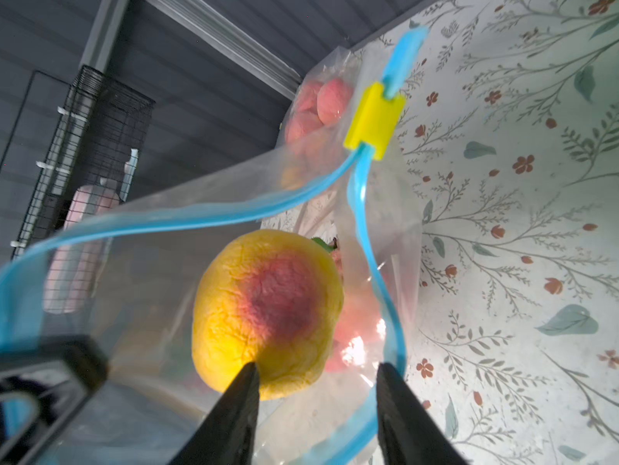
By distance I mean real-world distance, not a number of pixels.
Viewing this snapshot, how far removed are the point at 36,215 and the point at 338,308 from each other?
570 mm

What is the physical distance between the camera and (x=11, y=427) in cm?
6.9

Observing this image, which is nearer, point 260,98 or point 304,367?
point 304,367

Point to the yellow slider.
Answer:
(375, 120)

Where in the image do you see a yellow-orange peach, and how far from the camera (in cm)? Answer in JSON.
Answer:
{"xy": [270, 310], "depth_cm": 9.9}

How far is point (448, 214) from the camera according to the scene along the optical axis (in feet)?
0.884

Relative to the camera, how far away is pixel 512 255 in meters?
0.216

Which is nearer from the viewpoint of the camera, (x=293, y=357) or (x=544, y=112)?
(x=293, y=357)

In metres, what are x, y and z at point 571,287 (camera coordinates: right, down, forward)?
(0.193, 0.038, 0.183)

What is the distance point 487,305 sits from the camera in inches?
8.78

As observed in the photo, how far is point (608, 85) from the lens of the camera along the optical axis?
0.190m

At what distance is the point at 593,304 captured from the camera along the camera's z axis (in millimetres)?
172

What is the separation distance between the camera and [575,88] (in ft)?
0.673

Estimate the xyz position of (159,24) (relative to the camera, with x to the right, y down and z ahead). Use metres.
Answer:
(-0.298, -0.386, 0.526)

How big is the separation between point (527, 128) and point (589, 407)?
8.12 inches

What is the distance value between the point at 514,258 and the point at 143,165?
621mm

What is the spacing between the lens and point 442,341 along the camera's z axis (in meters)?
0.246

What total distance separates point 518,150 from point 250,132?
567 millimetres

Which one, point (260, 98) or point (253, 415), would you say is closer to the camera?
point (253, 415)
